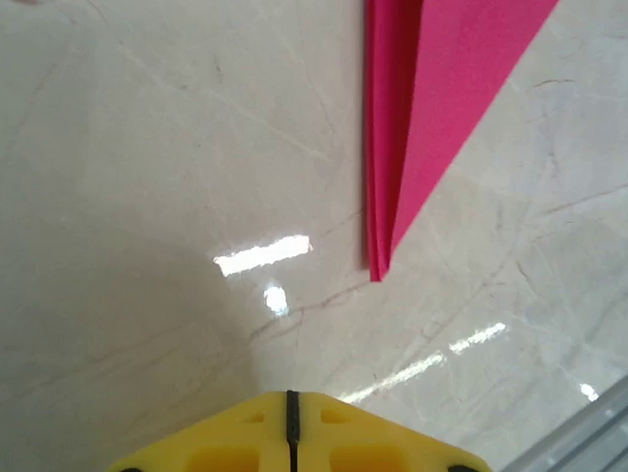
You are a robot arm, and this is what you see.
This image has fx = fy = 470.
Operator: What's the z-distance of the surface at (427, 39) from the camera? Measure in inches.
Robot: 3.8 in
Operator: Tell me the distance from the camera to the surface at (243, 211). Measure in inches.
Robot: 3.4 in
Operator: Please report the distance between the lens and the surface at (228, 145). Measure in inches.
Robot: 3.2 in
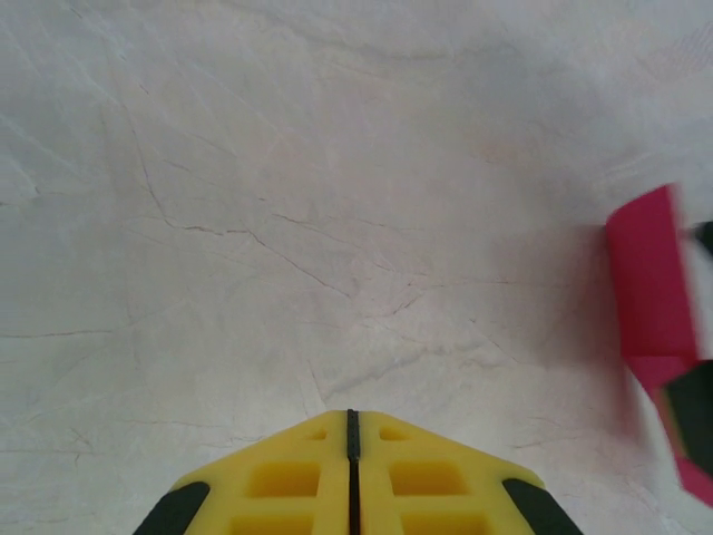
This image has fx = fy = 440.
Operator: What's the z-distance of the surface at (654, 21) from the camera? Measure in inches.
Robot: 17.4 in
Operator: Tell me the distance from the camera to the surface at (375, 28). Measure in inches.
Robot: 10.3 in
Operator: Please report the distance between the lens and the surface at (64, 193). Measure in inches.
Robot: 6.7 in
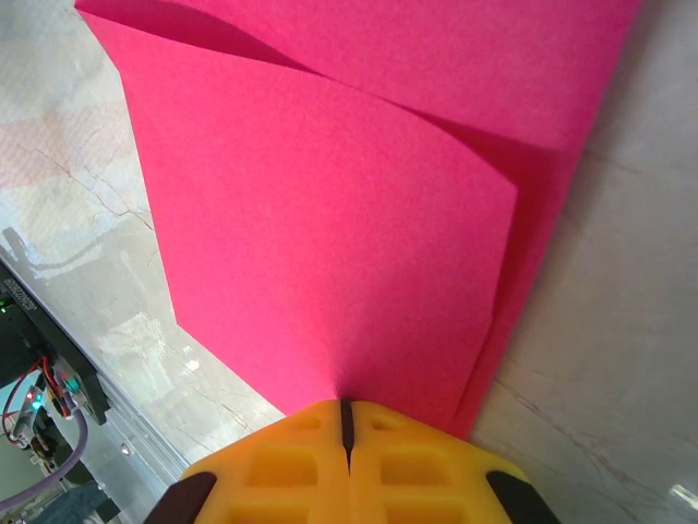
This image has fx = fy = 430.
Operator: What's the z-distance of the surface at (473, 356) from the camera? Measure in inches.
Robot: 2.4 in
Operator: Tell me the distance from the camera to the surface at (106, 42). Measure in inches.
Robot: 3.4 in
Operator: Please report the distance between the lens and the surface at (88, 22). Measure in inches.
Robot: 3.4 in
